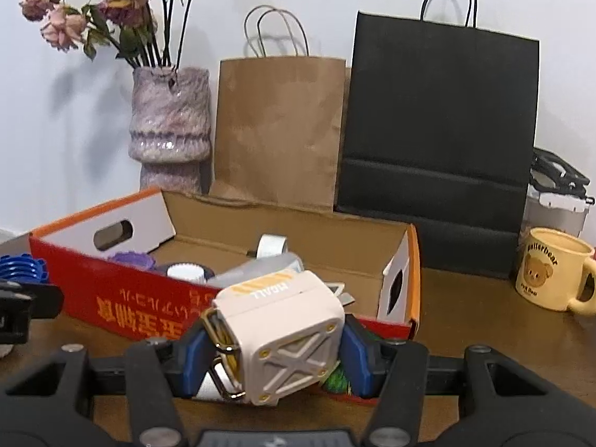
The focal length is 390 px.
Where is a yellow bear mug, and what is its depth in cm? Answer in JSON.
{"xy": [557, 265], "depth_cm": 37.0}
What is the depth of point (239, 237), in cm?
49.7
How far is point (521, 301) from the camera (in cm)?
40.6
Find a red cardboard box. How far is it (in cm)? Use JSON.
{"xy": [373, 256], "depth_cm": 44.7}
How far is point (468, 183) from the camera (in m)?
0.459
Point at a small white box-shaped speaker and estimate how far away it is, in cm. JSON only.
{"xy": [285, 320], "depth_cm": 12.3}
